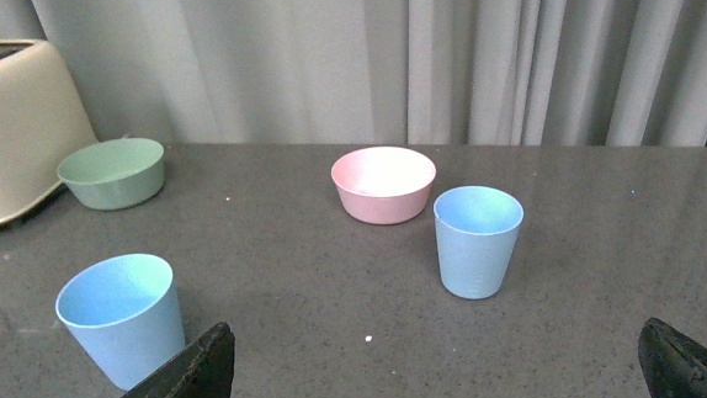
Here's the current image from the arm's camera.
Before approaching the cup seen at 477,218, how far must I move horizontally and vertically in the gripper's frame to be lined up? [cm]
Right 6.9 centimetres / down 15.8 centimetres.

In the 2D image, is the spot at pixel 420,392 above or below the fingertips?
Below.

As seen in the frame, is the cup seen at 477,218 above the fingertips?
Yes.

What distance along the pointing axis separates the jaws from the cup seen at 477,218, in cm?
Around 32.8 centimetres.

